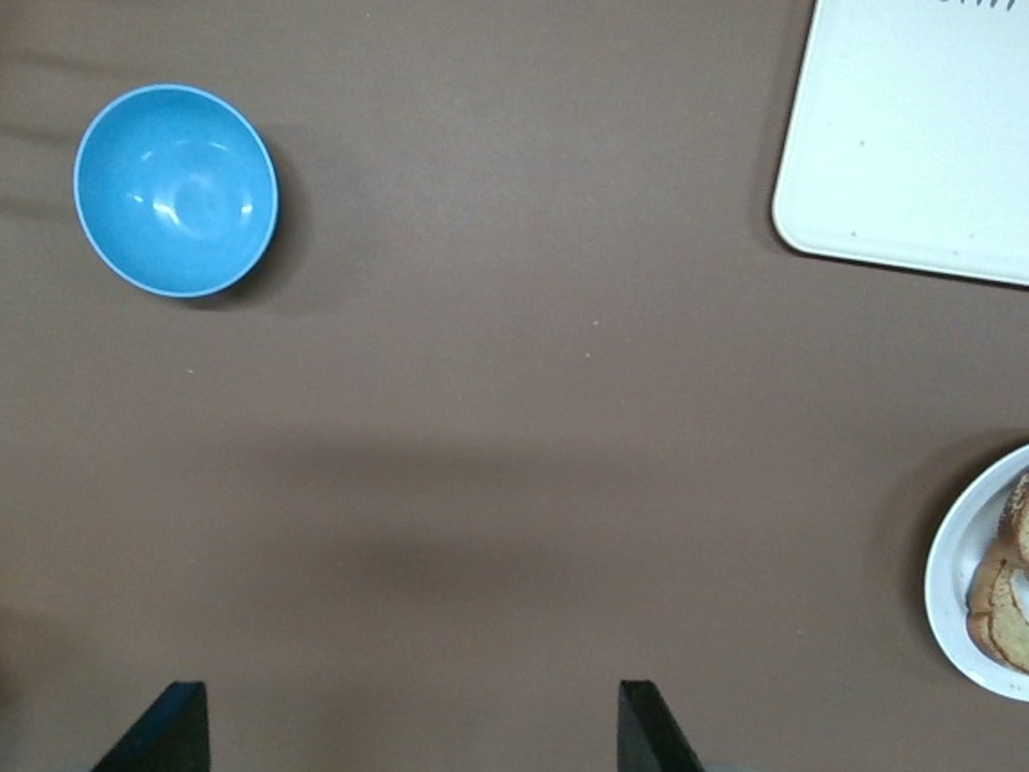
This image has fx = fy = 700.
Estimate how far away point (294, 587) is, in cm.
56.3
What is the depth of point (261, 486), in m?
0.547
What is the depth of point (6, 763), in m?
0.595
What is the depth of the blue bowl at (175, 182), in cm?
45.1
